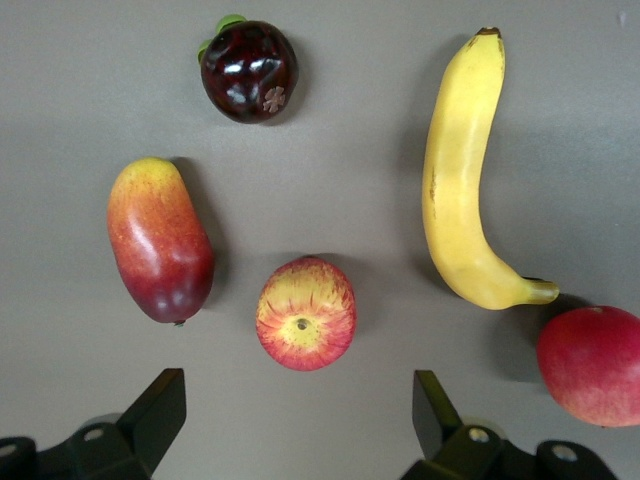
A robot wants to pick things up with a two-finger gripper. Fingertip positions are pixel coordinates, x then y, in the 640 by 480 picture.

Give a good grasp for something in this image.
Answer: [[232, 136], [284, 14]]

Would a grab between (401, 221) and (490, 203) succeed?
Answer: Yes

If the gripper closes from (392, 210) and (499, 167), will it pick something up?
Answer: Yes

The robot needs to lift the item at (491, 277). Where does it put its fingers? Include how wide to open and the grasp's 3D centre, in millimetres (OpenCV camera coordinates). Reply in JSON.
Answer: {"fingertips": [[402, 214], [489, 184]], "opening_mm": 62, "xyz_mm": [86, -31, 273]}

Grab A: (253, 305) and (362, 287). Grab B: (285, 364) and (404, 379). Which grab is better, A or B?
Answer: A

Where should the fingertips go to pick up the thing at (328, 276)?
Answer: [[249, 289], [368, 328]]

